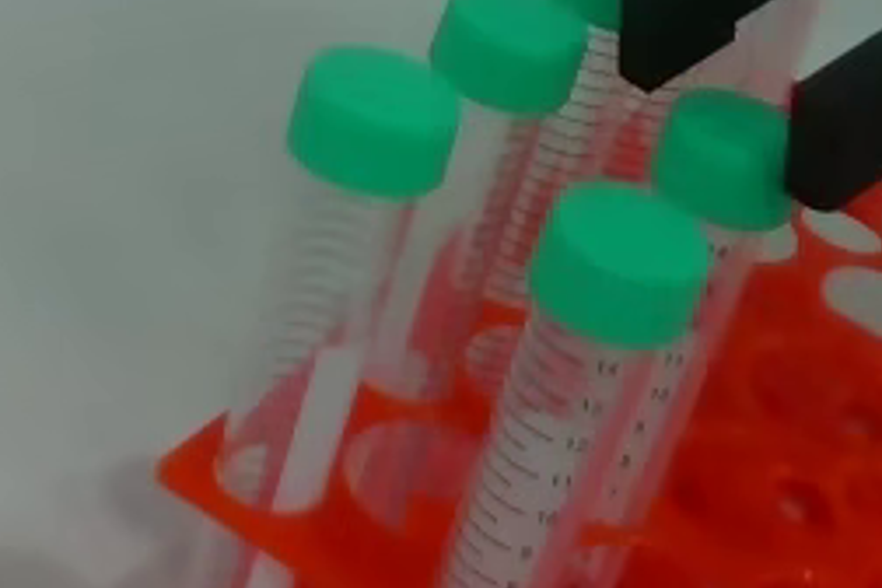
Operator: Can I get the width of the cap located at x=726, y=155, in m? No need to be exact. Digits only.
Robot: 0.02
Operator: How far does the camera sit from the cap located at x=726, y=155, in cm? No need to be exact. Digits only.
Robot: 29
